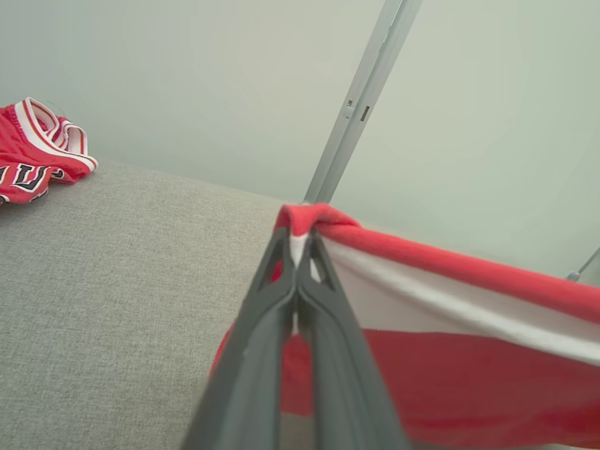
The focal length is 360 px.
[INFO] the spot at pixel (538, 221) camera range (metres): 1.07
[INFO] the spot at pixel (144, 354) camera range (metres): 0.23
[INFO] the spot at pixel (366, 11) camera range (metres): 0.67
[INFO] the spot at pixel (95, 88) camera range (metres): 0.65
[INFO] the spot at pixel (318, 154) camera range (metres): 0.82
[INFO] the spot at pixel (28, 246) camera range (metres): 0.27
